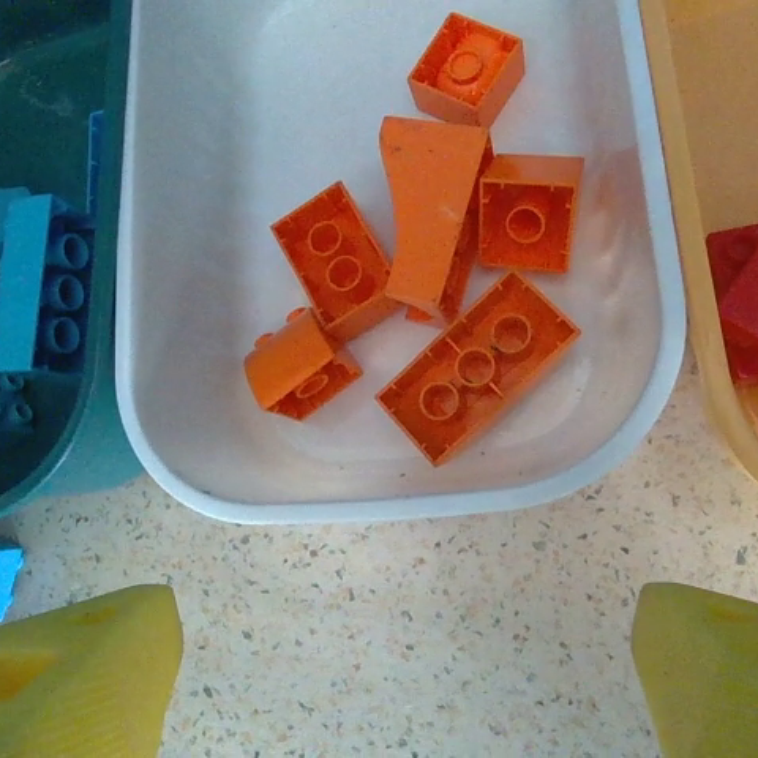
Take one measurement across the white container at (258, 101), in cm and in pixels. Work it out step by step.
Actual size ≈ 16.3 cm
Opposite edges: (119, 261), (678, 261)
Size in pixels = 678 - 119 = 559 px
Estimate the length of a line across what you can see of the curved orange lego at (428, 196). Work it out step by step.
Actual size ≈ 6.4 cm
Opposite edges: (415, 306), (438, 123)
Size in pixels = √((438 - 415)² + (306 - 123)²) = 184 px
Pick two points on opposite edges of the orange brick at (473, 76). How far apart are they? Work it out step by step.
Actual size ≈ 3.5 cm
Opposite edges: (429, 48), (507, 98)
Size in pixels = √((507 - 429)² + (98 - 48)²) = 93 px
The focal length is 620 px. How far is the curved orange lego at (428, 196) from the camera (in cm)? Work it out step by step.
Depth = focal length × actual size / size in pixels = 620 × 6.4 / 184 = 21.6 cm
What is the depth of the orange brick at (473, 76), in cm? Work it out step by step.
Depth = focal length × actual size / size in pixels = 620 × 3.5 / 93 = 23.3 cm
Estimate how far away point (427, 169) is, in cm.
20.6
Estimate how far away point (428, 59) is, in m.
0.230
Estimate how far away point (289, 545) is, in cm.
23.5
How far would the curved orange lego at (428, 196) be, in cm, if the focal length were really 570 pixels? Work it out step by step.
Depth = focal length × actual size / size in pixels = 570 × 6.4 / 184 = 19.8 cm
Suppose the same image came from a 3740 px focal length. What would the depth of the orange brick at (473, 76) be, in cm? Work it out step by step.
Depth = focal length × actual size / size in pixels = 3740 × 3.5 / 93 = 140.8 cm
